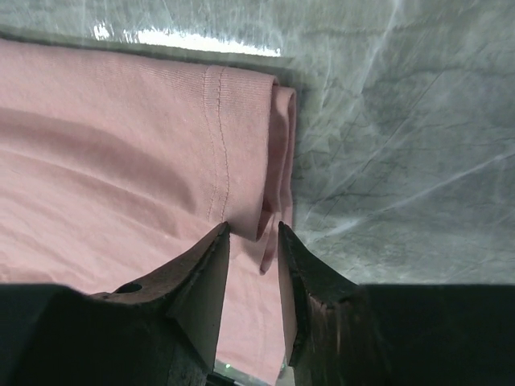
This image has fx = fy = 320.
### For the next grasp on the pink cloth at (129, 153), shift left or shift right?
Left

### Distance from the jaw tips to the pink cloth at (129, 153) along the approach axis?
About 40mm

